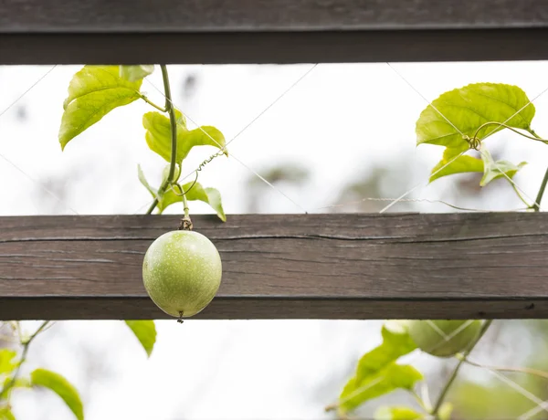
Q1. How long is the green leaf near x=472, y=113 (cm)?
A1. I'd put the green leaf near x=472, y=113 at 9.6 cm.

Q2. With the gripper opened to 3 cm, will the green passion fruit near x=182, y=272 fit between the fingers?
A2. no

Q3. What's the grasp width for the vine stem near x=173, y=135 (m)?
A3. I'd estimate 0.005 m.

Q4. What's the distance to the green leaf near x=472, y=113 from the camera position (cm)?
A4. The green leaf near x=472, y=113 sits about 79.1 cm away.

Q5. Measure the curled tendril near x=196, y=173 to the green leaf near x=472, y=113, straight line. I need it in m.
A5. Straight line: 0.235 m.

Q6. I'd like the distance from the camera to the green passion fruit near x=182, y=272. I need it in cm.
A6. Roughly 68.0 cm from the viewpoint.

